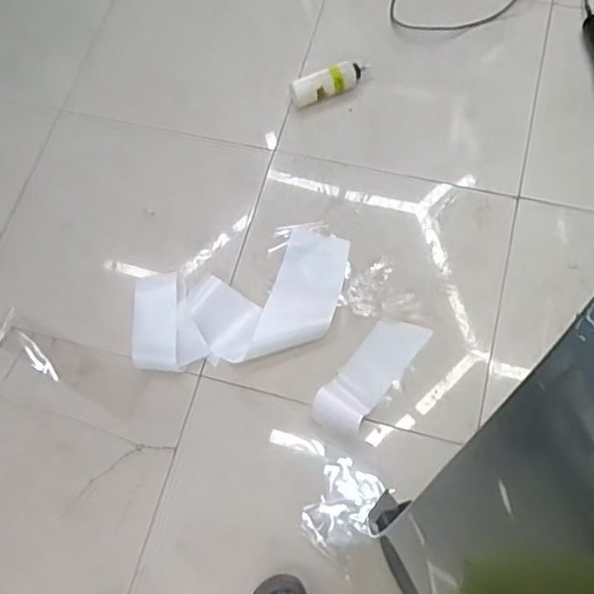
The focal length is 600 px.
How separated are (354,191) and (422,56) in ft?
1.34

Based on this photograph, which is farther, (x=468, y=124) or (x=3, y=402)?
(x=468, y=124)

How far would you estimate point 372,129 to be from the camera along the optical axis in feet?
4.70

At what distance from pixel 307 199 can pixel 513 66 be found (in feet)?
1.99

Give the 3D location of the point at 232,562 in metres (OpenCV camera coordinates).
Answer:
(-0.136, 0.561, 1.261)

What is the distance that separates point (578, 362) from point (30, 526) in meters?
1.27

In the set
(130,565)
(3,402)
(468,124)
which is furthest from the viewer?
(468,124)

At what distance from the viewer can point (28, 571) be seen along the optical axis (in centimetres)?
118.3

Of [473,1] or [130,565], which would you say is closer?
[130,565]

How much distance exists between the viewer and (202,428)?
1198 millimetres

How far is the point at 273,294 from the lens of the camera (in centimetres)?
127.1

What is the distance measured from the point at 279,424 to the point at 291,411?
0.114 feet

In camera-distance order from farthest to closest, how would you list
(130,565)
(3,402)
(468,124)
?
1. (468,124)
2. (3,402)
3. (130,565)

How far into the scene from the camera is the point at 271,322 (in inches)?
49.29

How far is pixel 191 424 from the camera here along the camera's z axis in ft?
3.94

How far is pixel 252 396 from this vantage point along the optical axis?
1.23m

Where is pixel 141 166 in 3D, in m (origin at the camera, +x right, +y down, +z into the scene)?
(-0.391, -0.328, 1.511)

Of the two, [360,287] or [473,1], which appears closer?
[360,287]

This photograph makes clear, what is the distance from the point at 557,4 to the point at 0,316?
4.869ft

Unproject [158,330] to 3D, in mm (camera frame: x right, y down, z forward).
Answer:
(-277, 66, 1195)

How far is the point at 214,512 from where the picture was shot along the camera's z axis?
48.26 inches

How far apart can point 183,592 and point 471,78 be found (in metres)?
1.32

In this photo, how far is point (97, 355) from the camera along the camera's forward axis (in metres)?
1.25
